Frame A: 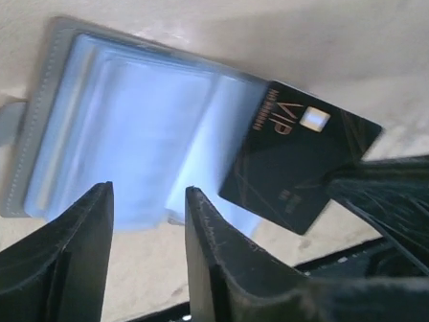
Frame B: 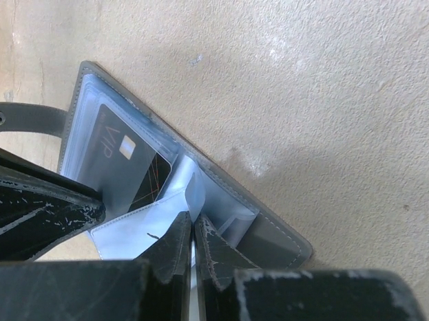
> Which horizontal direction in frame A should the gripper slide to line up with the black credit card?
Right.
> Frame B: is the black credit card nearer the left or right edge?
Left.
